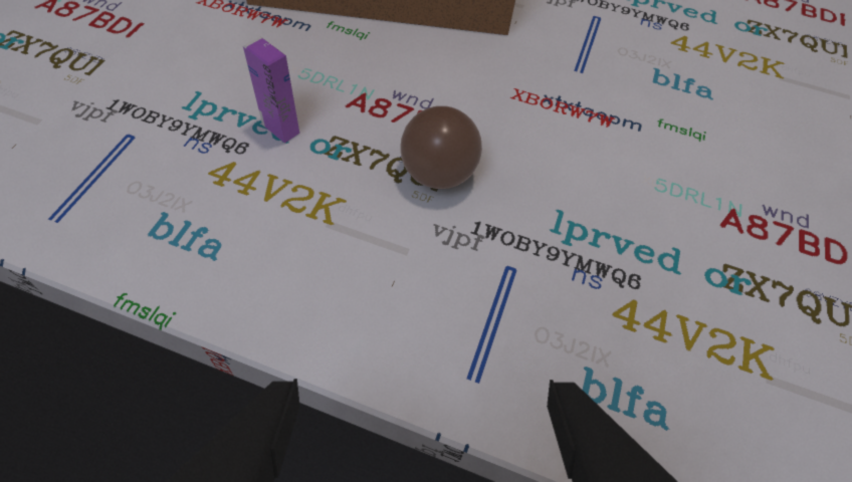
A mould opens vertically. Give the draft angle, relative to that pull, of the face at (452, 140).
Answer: 56 degrees.
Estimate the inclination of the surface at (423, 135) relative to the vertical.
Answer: 53 degrees.
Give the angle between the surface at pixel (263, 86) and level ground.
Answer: 90 degrees.
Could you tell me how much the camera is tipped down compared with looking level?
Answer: 57 degrees.
